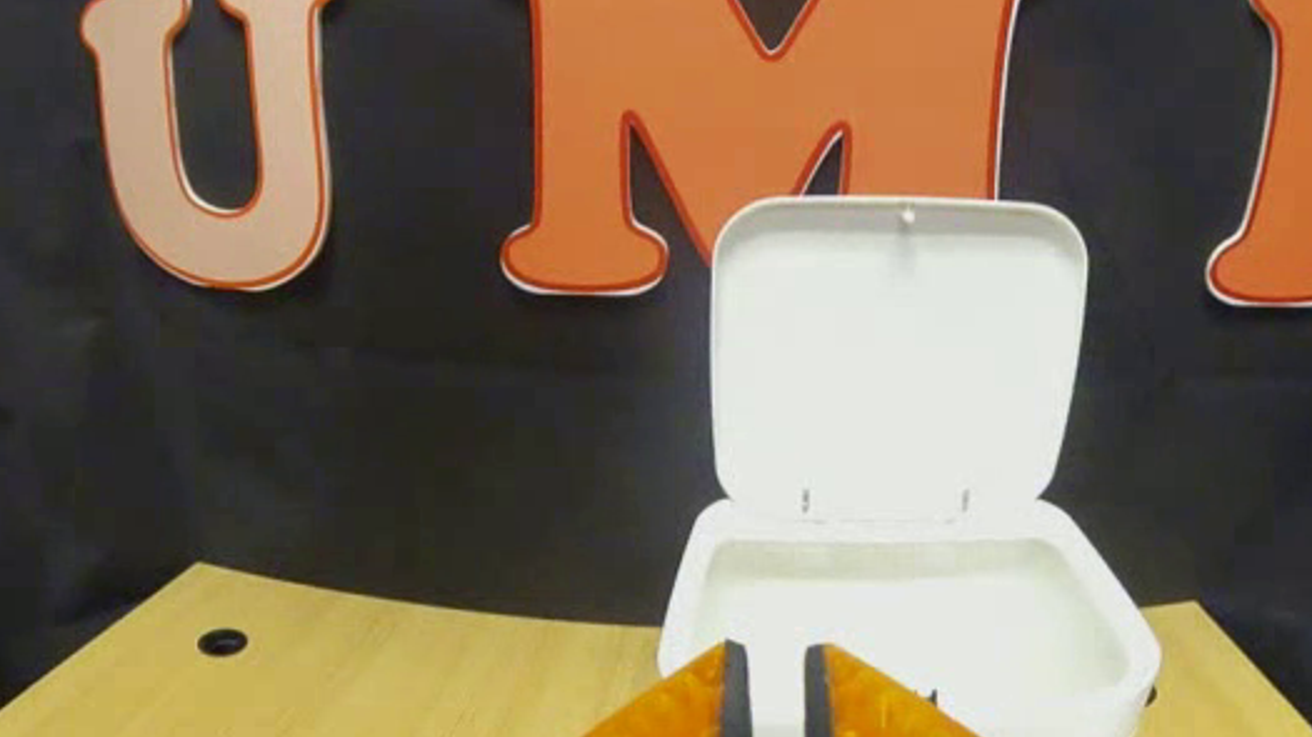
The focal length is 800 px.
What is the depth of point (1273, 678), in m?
0.604
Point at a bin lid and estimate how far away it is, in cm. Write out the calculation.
Pixel: (893, 303)
Endpoints: (712, 352), (1076, 366)
Apparent span = √((1076 - 712)² + (366 - 352)²) = 364 px
Physical span ≈ 18.3 cm
Depth = focal length · physical span / apparent span = 800 · 18.3 / 364 = 40.2 cm
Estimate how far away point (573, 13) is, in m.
0.440
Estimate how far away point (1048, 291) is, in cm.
37.0
